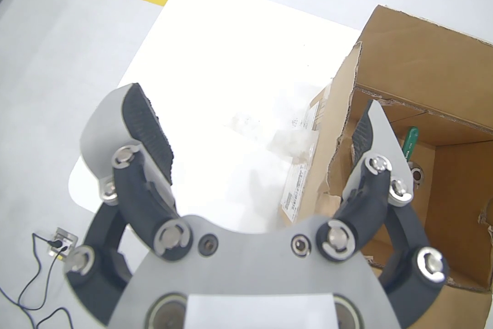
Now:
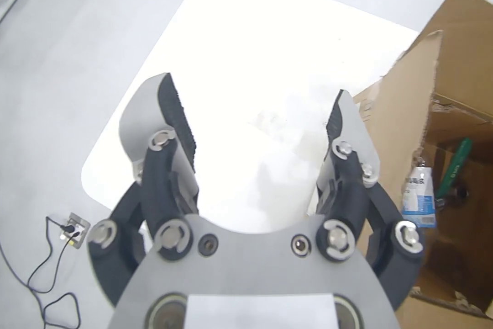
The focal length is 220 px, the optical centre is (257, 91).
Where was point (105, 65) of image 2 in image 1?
[84, 77]
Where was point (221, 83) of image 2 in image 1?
[197, 90]
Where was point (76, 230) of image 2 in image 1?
[64, 244]
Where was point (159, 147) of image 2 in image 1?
moved
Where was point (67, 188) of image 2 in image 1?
[52, 204]
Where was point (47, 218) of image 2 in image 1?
[34, 234]
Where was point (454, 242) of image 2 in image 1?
hidden
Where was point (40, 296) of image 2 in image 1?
[32, 313]
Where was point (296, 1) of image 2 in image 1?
[264, 12]
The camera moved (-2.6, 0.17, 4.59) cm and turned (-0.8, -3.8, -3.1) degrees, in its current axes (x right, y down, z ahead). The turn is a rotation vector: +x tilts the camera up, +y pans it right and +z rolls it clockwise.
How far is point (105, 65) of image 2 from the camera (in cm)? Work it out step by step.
Same point in image 1: (84, 77)
Lens distortion: too large to triangulate
Depth by eye ~ 112.5 cm
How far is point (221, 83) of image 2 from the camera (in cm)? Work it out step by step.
Same point in image 1: (197, 90)
Lens distortion: small
Without the rotation = (197, 90) rotated by (0.8, 3.8, 3.1) degrees = (213, 84)
Disparity in x = 213 - 221 = -8 px, too small to triangulate
Depth by eye ~ 45.6 cm
